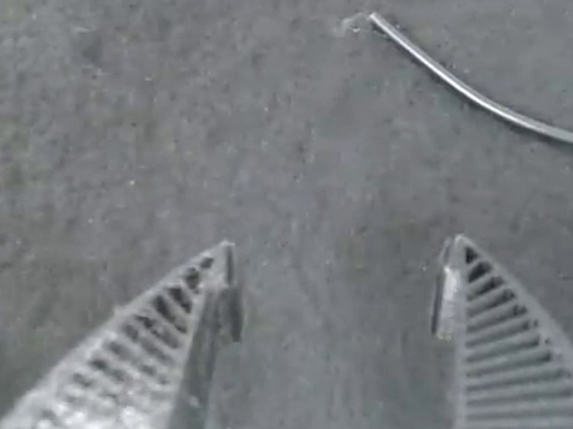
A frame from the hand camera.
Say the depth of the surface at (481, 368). 0.099 meters
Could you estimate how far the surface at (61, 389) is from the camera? 0.093 meters
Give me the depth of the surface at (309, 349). 0.160 meters
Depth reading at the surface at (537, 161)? 0.159 meters
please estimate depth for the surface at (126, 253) 0.174 meters
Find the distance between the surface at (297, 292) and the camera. 0.163 meters
